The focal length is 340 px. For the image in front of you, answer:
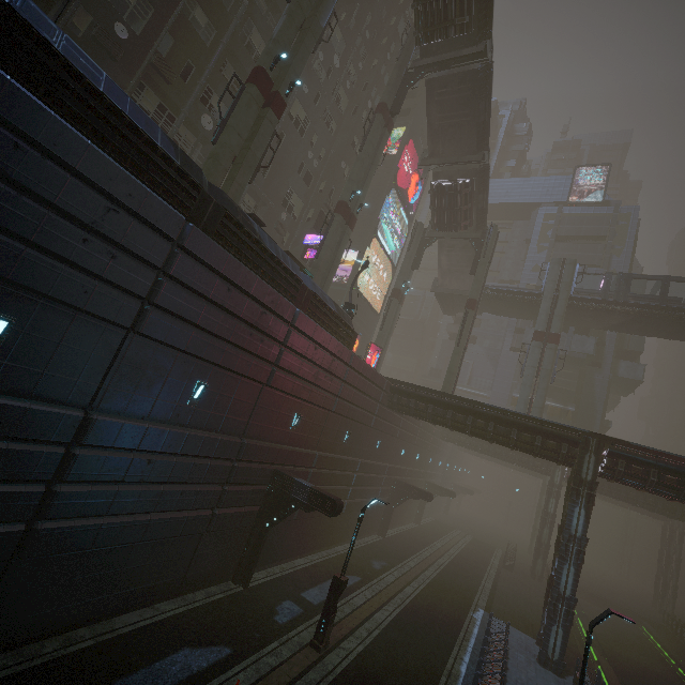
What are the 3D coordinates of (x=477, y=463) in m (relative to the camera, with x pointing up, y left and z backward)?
(-26.09, -29.08, -73.56)

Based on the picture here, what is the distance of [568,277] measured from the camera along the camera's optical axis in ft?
108

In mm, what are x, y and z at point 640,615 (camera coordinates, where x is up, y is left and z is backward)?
(-28569, -31141, -35781)

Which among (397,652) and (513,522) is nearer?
(397,652)

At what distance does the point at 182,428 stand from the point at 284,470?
6.09 metres

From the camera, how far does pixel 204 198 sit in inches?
434

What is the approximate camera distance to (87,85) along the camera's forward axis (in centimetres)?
805

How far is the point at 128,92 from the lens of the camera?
17.5 metres

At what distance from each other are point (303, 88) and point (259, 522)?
31287mm

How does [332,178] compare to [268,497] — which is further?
[332,178]

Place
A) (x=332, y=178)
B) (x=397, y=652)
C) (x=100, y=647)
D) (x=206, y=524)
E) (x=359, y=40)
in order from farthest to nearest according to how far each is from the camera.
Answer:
(x=359, y=40)
(x=332, y=178)
(x=397, y=652)
(x=206, y=524)
(x=100, y=647)

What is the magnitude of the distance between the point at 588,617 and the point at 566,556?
22.9 meters

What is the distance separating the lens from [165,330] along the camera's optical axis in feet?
33.4

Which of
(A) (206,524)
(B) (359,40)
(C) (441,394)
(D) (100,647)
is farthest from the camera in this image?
(B) (359,40)

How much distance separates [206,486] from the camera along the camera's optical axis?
1279 cm

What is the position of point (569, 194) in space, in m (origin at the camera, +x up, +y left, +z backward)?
(22.03, -33.80, -50.91)

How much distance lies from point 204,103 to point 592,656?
1748 inches

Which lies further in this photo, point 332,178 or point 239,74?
point 332,178

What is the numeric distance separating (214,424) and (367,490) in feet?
55.9

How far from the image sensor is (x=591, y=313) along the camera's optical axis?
33938mm

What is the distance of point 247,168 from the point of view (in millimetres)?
16703

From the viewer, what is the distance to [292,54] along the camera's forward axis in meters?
18.1

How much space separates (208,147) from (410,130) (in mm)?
30183
